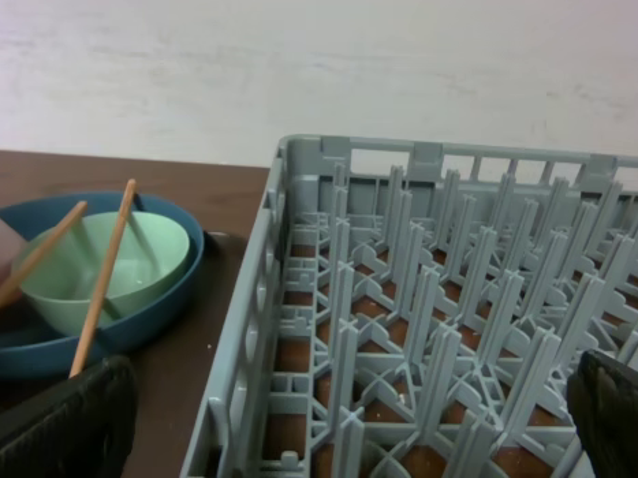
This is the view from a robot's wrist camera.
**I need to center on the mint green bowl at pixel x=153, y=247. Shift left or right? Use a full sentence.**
With the gripper as reference, the mint green bowl at pixel x=153, y=247 sits to the left.

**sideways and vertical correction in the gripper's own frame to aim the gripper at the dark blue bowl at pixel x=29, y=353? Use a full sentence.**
The in-plane displacement from the gripper axis to the dark blue bowl at pixel x=29, y=353 amounts to 18.2 cm to the left and 9.7 cm down.

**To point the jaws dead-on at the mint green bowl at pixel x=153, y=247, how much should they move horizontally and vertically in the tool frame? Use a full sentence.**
In the end effector's frame, pointing the fingers straight at the mint green bowl at pixel x=153, y=247 calls for a shift of 16.5 cm to the left and 9.9 cm down.

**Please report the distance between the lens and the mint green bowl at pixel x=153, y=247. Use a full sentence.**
The depth of the mint green bowl at pixel x=153, y=247 is 37.6 cm.

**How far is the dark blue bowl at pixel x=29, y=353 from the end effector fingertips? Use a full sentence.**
Distance from the claw tips to the dark blue bowl at pixel x=29, y=353 is estimated at 24.1 cm.

